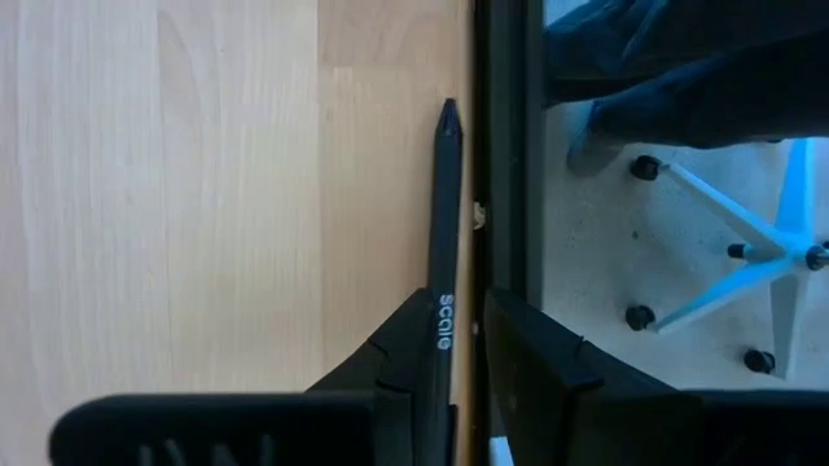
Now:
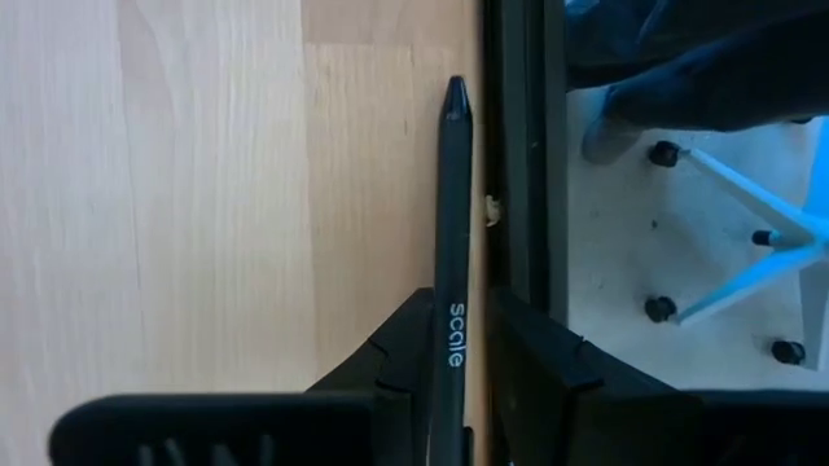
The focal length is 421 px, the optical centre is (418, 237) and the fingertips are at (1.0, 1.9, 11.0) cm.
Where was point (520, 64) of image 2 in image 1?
[505, 86]
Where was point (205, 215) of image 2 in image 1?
[228, 215]
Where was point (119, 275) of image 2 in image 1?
[150, 263]
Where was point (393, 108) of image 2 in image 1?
[394, 124]
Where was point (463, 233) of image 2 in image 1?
[453, 236]
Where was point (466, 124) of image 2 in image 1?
[457, 141]
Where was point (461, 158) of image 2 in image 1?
[453, 171]
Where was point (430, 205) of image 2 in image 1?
[425, 211]
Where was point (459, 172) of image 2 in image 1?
[450, 183]
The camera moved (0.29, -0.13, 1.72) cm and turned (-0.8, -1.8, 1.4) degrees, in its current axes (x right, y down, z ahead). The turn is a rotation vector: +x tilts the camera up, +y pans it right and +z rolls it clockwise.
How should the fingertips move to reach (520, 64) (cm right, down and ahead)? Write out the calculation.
In image 1: (505, 86)
Lens distortion: small, but the shift is too small to rely on once the turn is undone
Depth ≈ 12.2 cm
Right of the camera = (x - centre x) × depth / focal length = (520 - 418) × 12.2 / 421 = 3.0 cm
Down from the camera = (y - centre y) × depth / focal length = (64 - 237) × 12.2 / 421 = -5.0 cm
Offset = (right, down, depth) - fingertips = (3.0, -5.0, 12.2) - (1.0, 1.9, 11.0) = (2.0, -6.9, 1.2) cm
Between the fingers? no
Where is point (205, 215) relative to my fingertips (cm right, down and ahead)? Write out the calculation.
In image 1: (228, 215)
Lens distortion: small
With the camera's turn undone = (228, 215) rotated by (0.8, 1.8, -1.4) degrees = (243, 214)
Disparity in x = 243 - 205 = 38 px
Pixels from centre = 243 - 418 = -175 px
Depth = (focal length × move right - pixels from centre × move ahead) / disparity = (421 × 0.29 - (-175) × 1.72) / 38 = (122.09 - (-301)) / 38 = 423.09 / 38 = 11.1 cm
Right of the camera = (x - centre x) × depth / focal length = (205 - 418) × 11.1 / 421 = -5.6 cm
Down from the camera = (y - centre y) × depth / focal length = (215 - 237) × 11.1 / 421 = -0.6 cm
Offset = (right, down, depth) - fingertips = (-5.6, -0.6, 11.1) - (1.0, 1.9, 11.0) = (-6.6, -2.5, 0.1) cm
Between the fingers? no
